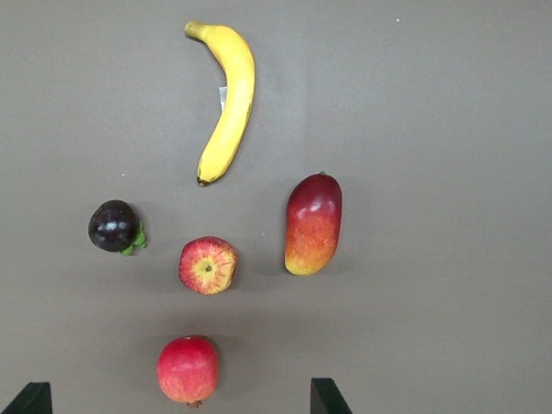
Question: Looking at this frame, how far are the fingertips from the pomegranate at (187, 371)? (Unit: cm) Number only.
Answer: 36.3

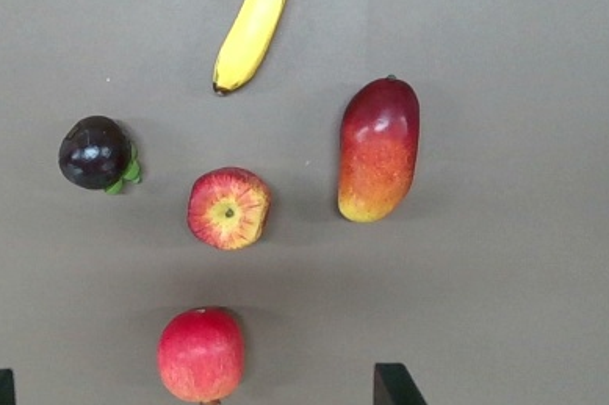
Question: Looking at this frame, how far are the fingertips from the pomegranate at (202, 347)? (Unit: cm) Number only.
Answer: 35.1

